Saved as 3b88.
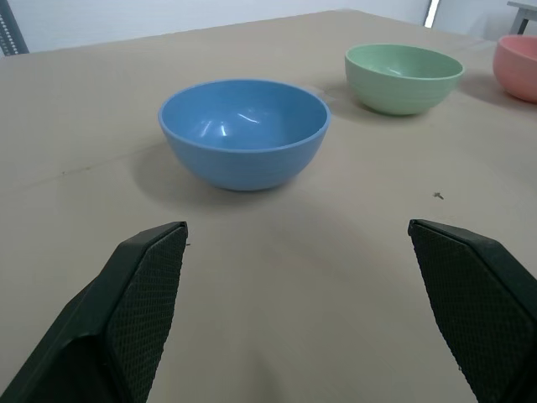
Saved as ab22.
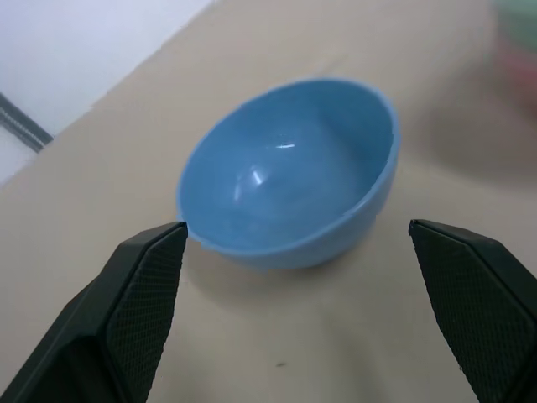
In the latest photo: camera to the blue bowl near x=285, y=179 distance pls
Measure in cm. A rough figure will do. about 25 centimeters
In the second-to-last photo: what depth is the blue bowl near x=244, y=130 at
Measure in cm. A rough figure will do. about 32 centimeters
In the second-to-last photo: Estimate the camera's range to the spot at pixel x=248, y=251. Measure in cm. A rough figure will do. about 21 centimeters
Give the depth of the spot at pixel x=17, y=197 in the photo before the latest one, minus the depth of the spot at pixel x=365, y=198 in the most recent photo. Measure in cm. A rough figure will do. 11 centimeters
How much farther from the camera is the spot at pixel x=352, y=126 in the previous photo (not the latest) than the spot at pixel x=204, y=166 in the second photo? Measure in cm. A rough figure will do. 12 centimeters
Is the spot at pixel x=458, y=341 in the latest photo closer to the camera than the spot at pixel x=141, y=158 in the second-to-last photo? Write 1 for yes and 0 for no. 1
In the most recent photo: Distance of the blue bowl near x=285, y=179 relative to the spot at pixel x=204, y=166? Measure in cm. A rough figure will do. about 6 centimeters
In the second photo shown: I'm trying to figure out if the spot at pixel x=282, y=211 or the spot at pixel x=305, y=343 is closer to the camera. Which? the spot at pixel x=305, y=343
